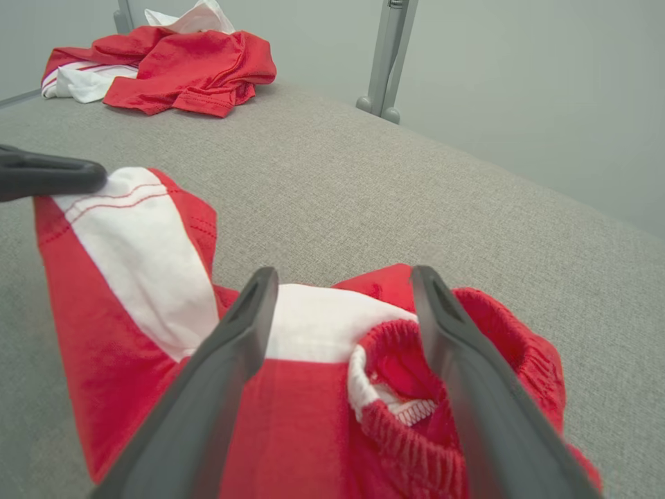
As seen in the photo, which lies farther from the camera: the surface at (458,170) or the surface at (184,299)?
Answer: The surface at (458,170) is further.
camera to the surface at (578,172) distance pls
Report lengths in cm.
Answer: About 57.8cm.
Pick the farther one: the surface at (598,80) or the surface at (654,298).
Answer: Farther: the surface at (598,80)
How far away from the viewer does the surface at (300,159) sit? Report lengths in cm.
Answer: Somewhere near 32.1cm.
